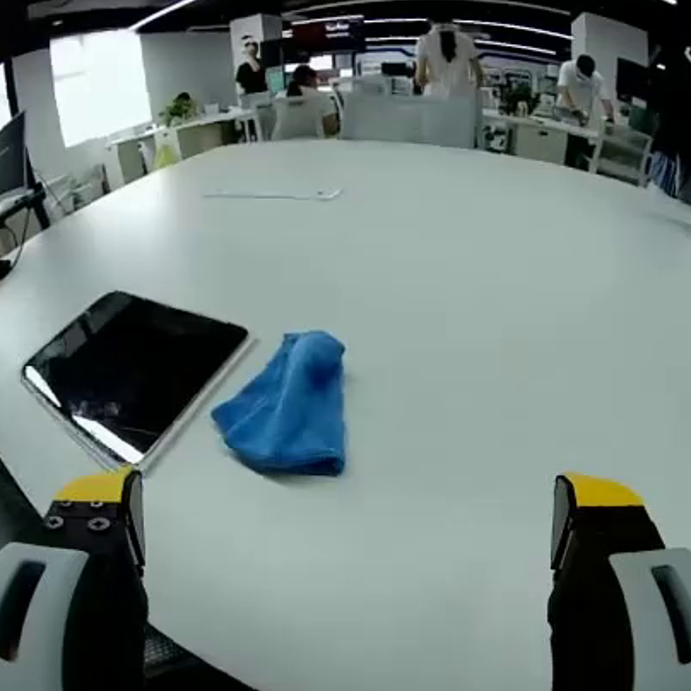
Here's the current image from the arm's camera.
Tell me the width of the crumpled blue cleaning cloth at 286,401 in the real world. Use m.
0.084 metres

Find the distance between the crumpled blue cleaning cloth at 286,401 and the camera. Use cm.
22.0 centimetres

